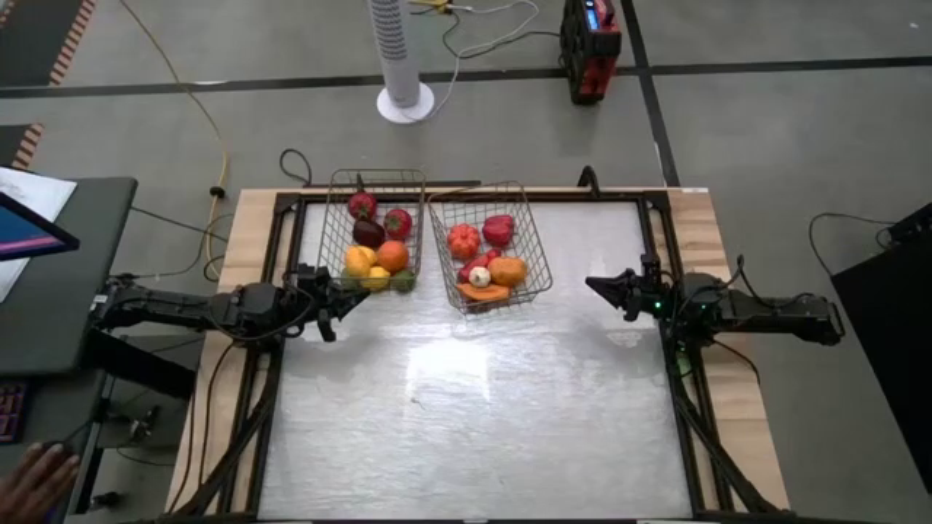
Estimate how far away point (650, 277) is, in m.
0.835
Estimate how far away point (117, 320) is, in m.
0.849
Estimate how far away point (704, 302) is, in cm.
76.9
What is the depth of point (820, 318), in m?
0.845
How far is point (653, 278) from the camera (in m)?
0.848
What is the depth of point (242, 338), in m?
0.905
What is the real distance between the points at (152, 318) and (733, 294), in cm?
109.1
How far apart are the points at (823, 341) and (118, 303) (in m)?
1.315
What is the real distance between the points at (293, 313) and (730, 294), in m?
0.807
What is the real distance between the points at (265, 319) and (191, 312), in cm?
15.2
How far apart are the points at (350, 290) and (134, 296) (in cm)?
37.7
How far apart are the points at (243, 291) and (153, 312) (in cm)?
19.8
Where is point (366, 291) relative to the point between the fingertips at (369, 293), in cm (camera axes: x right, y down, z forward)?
-0.4, -0.3, -0.7
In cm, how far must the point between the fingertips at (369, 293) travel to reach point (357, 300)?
2.7
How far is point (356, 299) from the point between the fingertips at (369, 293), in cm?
2.9
